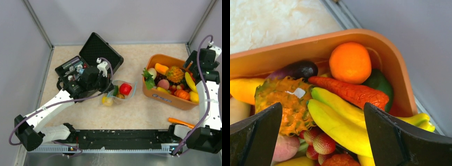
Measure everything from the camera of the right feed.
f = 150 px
the carrot near 349,91 observed depth: 230 millimetres
lens-to-orange basket near 284,48 distance: 238 millimetres
estimated depth of the banana near 335,118: 206 millimetres
3D dist the carrot near 349,91 to the orange basket near 284,48: 127 millimetres
pixel 438,11 distance from viewpoint: 228 millimetres
pixel 249,12 depth (from camera): 413 millimetres
pixel 402,102 depth (from camera): 246 millimetres
Euclidean pixel 438,11–the banana near 335,118: 211 millimetres
